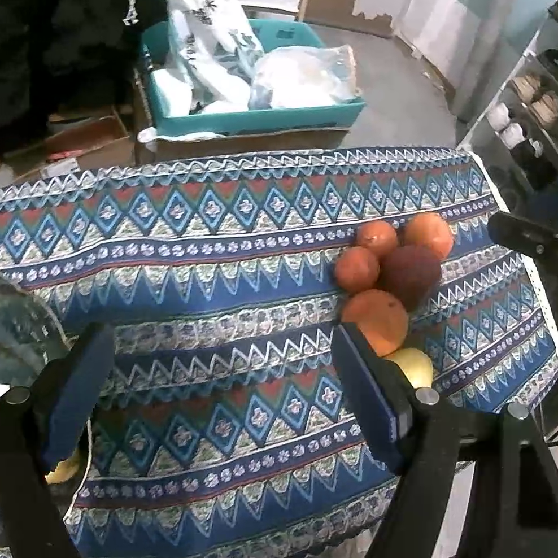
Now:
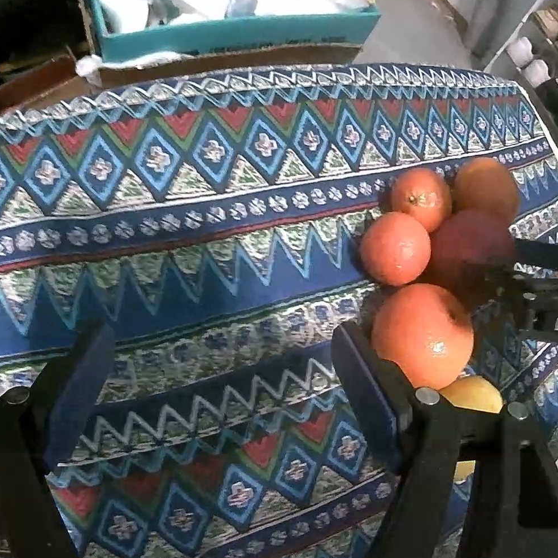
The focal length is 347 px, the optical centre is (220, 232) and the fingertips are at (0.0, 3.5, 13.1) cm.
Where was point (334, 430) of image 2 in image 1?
[318, 382]
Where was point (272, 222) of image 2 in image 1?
[280, 251]
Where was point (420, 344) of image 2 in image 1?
[373, 328]
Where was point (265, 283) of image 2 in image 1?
[275, 287]
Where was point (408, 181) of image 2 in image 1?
[367, 229]
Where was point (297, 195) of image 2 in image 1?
[295, 236]
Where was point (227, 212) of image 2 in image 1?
[253, 244]
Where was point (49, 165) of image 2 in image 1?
[145, 205]
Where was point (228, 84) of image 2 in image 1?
[255, 164]
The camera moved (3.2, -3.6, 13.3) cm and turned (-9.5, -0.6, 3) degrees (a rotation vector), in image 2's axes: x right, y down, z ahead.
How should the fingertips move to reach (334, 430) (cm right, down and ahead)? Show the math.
In image 1: (318, 382)
Lens distortion: too large to triangulate
Estimated depth ~ 17.8 cm
Right of the camera ~ 6.9 cm
Down from the camera ~ 12.0 cm
From the fingertips = (right, down, depth) - fingertips = (6.9, 12.0, 17.8) - (0.0, 3.5, 13.1) = (6.9, 8.5, 4.7) cm
Would closing now pinch that exact spot? no
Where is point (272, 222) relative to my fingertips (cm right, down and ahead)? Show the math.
In image 1: (280, 251)
Lens distortion: small
Corrected for the turn = (280, 251) rotated by (9.5, 0.6, -3) degrees = (283, 190)
Disparity in y = 190 - 222 = -32 px
Pixels from centre = 190 - 232 = -42 px
Depth = (focal length * move down - pixels from centre * move ahead) / disparity = (347 * (-3.6) - (-42) * 13.3) / (-32) = (-1249.2 - (-558.6)) / (-32) = -690.6 / (-32) = 21.6 cm
Right of the camera = (x - centre x) * depth / focal length = (272 - 220) * 21.6 / 347 = 3.2 cm
Down from the camera = (y - centre y) * depth / focal length = (222 - 232) * 21.6 / 347 = -0.6 cm
From the fingertips = (right, down, depth) - fingertips = (3.2, -0.6, 21.6) - (0.0, 3.5, 13.1) = (3.2, -4.1, 8.5) cm
Would closing now pinch that exact spot? no
